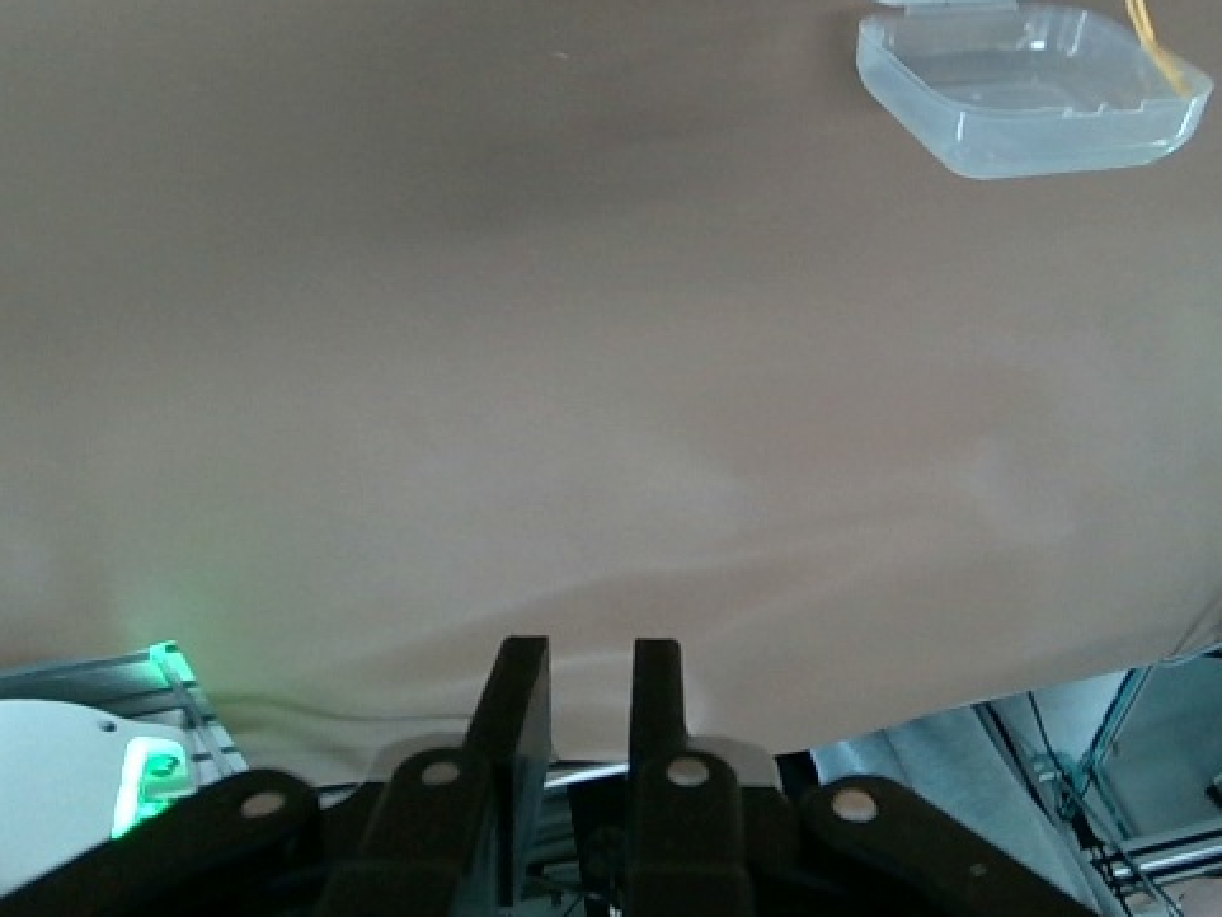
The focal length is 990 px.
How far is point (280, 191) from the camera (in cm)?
41.8
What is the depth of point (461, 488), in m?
0.548
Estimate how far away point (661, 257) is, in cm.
48.1
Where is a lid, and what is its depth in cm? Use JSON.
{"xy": [1009, 87], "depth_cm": 37.2}
